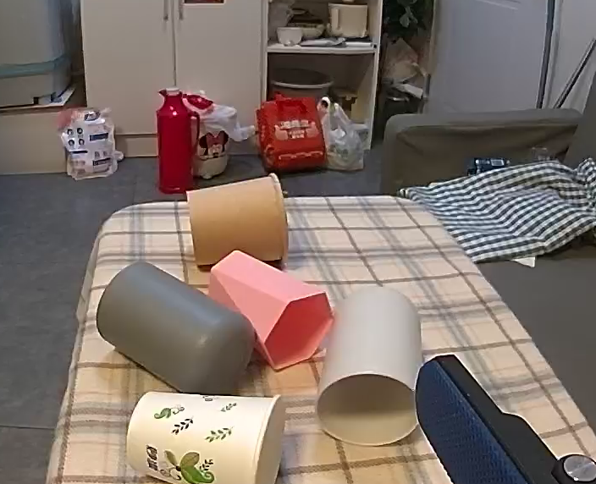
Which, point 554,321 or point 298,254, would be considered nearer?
point 298,254

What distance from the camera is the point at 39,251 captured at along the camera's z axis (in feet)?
4.594

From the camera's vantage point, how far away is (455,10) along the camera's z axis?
1979 mm

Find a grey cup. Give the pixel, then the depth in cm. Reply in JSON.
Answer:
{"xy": [173, 326], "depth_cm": 34.0}

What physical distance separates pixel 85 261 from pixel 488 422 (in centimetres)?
145.1

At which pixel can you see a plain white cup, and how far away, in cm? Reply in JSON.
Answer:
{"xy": [371, 364], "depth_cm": 31.6}

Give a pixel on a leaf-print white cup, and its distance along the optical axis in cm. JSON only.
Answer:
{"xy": [206, 449], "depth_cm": 26.4}

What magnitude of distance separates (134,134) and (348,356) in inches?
72.57

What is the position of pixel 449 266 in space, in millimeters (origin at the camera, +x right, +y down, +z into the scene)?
(164, 27, 543)

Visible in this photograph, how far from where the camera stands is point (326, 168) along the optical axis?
2027mm

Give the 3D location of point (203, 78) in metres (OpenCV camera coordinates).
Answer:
(-0.352, -0.630, 1.914)

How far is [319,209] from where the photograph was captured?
633mm

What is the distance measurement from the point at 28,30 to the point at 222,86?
776 millimetres

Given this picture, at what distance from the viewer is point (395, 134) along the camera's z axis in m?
1.185

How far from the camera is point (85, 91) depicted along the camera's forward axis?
1905mm

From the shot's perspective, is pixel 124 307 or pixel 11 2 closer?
pixel 124 307

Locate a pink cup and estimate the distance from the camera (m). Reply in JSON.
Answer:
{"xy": [271, 306], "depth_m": 0.377}

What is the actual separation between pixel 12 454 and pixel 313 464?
2.512 feet

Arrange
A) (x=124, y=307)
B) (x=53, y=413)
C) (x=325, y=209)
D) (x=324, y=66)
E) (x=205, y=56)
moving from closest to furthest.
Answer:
(x=124, y=307) → (x=325, y=209) → (x=53, y=413) → (x=205, y=56) → (x=324, y=66)

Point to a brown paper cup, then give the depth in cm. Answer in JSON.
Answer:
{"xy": [237, 219], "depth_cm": 47.2}

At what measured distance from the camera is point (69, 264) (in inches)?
53.68

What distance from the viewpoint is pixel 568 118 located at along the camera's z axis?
1.235 metres
